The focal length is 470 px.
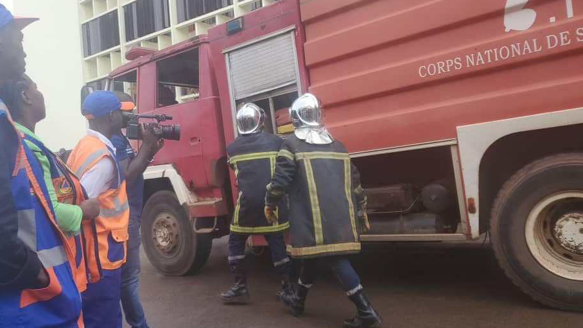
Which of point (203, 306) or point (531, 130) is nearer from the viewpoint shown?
point (531, 130)

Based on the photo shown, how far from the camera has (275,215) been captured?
370 cm

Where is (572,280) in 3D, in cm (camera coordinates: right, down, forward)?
(189, 78, 317)

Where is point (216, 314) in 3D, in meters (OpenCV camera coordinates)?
(-0.63, 1.26, 3.93)

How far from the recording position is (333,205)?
10.9 ft

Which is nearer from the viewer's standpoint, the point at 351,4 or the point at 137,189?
the point at 137,189

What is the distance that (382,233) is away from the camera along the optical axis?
402 centimetres

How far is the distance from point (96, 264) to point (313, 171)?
1.63 metres

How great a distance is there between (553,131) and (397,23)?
4.57 ft

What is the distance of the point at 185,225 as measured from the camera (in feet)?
17.1

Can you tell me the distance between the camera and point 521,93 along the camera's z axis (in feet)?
10.7

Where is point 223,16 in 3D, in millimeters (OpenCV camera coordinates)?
(-2123, -4626, 14595)

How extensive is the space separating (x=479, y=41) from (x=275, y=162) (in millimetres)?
1773

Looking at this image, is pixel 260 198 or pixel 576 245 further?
pixel 260 198

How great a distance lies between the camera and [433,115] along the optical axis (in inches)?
141

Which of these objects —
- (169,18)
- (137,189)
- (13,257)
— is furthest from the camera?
(169,18)

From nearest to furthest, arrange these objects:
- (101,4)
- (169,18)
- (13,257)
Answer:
(13,257) → (169,18) → (101,4)

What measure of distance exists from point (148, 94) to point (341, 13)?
258cm

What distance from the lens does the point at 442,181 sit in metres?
4.06

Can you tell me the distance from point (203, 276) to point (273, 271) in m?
0.80

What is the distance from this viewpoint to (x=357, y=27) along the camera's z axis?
389cm

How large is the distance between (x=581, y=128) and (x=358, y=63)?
67.0 inches

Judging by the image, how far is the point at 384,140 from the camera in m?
3.81
